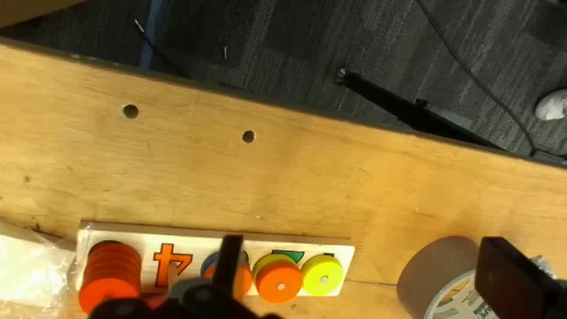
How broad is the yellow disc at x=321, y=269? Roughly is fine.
~3 centimetres
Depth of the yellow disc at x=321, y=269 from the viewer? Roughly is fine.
~36 centimetres
